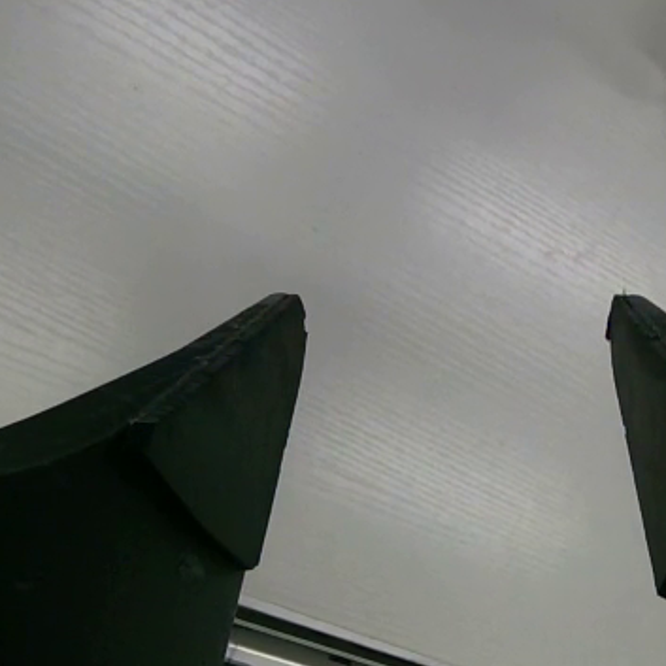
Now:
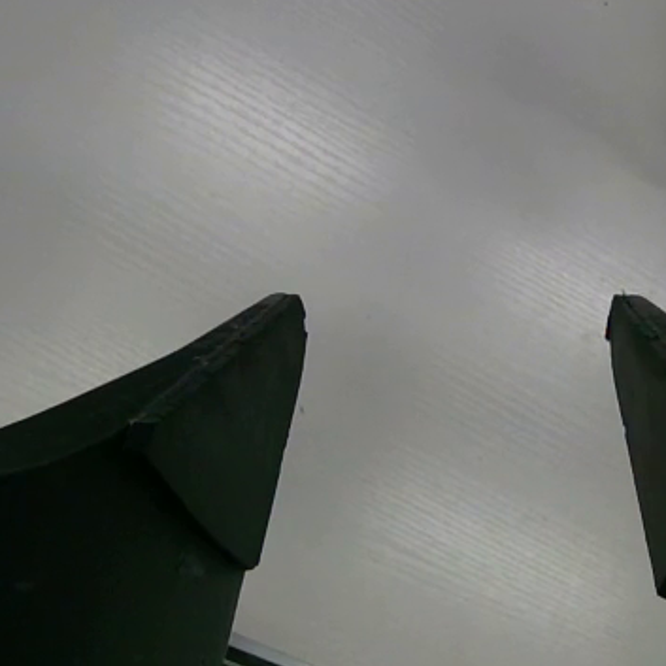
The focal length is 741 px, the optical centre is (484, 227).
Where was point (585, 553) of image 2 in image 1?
[542, 478]
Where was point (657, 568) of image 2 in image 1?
on the gripper
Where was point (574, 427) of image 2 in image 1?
[534, 349]
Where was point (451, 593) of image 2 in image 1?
[403, 520]
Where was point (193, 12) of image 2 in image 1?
out of view
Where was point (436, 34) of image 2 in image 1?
out of view
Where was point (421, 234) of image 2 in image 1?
[374, 141]
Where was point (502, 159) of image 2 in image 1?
[464, 60]
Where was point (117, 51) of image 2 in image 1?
out of view
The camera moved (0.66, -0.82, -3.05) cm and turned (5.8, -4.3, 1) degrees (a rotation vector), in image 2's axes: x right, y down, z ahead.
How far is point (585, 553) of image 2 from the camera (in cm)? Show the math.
Match in image 1: (542, 478)
Lens distortion: small
With the camera's turn undone = (542, 478) rotated by (-5.8, 4.3, -1) degrees = (607, 566)
Shift in x = 607 − 585 = 22 px
Pixels from centre = 607 − 484 = 123 px
Depth = (focal length × move right − pixels from centre × move ahead) / shift = (741 × 0.66 − 123 × (-3.05)) / 22 = (489.06 − (-375.15)) / 22 = 864.21 / 22 = 39.3 cm
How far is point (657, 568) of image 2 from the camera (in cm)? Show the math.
Match in image 1: it moves with the camera, so can't triangulate
Depth ≈ 11.1 cm
